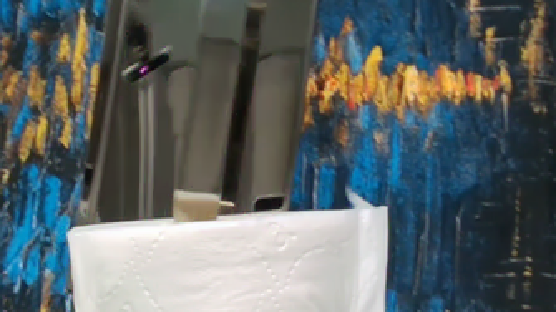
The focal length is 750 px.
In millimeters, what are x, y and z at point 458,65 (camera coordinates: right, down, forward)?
(91, -46, 385)

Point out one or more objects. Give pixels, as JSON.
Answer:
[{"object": "holder", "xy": [193, 87]}]

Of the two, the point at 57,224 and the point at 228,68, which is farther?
the point at 57,224

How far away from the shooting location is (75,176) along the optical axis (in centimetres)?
36.4

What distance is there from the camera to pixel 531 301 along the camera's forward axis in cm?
38.0

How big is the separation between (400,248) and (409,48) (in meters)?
0.100

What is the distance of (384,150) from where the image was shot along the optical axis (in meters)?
0.379

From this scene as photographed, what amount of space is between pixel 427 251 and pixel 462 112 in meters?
0.072

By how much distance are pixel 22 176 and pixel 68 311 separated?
70mm

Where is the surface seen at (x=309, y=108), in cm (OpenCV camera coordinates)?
(1.6, -2.4, 37.7)

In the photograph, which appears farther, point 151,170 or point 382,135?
point 382,135

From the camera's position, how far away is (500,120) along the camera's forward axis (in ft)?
1.263

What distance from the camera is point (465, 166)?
15.04 inches

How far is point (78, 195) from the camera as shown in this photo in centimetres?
36.4

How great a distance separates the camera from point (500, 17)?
0.388m

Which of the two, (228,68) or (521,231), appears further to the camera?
(521,231)

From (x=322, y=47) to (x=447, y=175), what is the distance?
0.089 m

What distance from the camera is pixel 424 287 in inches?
14.81
